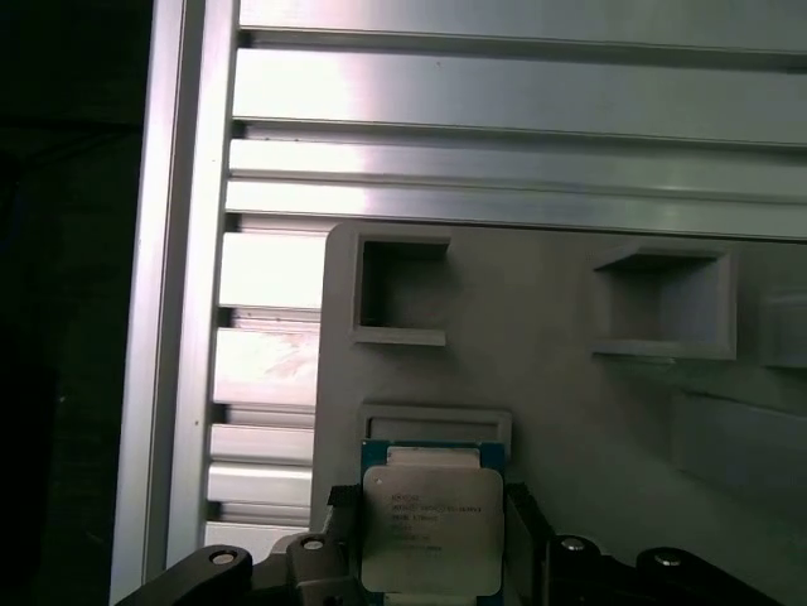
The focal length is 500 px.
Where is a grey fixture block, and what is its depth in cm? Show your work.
Pixel: (665, 297)
Edges: (597, 301), (735, 301)
Apparent size = 735 - 597 = 138 px
Actual size ≈ 4.9 cm
Depth = focal length * actual size / apparent size = 500 * 4.9 / 138 = 17.8 cm
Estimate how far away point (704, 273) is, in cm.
16.9
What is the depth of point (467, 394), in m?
0.20
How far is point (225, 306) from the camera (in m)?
0.21
